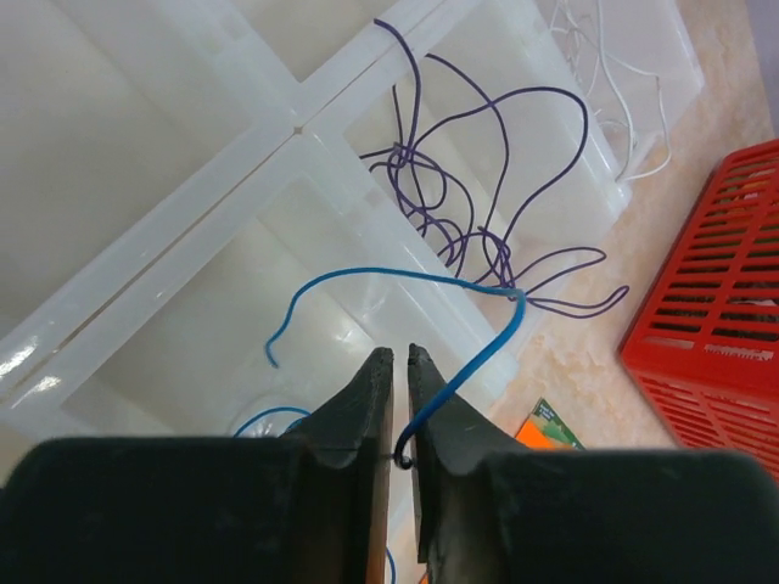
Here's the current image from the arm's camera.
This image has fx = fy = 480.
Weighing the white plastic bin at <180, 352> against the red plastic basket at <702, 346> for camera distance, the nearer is the white plastic bin.
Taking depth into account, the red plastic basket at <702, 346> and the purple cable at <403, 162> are 24.8 cm apart.
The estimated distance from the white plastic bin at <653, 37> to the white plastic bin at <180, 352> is 32.0 cm.
